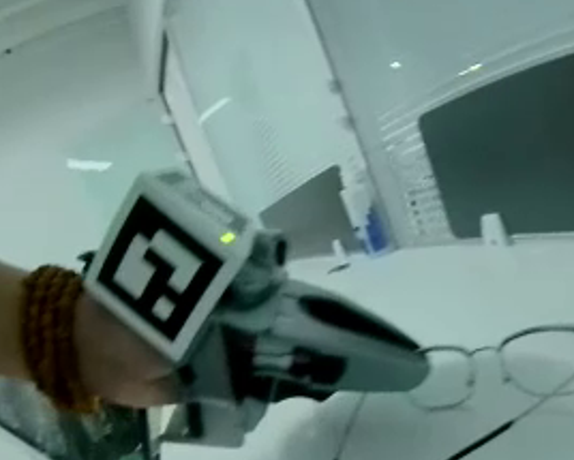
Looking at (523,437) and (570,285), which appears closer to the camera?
(523,437)

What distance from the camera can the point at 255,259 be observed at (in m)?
0.207

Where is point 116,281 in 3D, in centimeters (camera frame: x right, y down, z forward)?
(-8.1, 2.0, 15.9)

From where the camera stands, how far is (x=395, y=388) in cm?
16.7

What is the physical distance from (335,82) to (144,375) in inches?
30.50

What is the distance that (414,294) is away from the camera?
43.2 centimetres

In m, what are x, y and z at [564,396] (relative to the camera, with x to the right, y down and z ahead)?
(0.169, 0.095, 0.131)

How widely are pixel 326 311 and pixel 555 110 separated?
1.335 feet

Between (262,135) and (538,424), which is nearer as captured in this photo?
(538,424)

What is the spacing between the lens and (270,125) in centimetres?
117.1

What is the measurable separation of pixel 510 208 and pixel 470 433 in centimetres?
42.4

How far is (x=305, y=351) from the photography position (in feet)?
0.545

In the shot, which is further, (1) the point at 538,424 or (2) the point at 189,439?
(2) the point at 189,439

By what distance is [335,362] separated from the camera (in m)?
0.164

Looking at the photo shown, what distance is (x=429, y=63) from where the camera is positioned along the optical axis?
54.7 cm

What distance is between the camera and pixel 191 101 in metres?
1.917

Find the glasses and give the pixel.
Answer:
(540, 358)

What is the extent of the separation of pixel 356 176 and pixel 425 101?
267mm
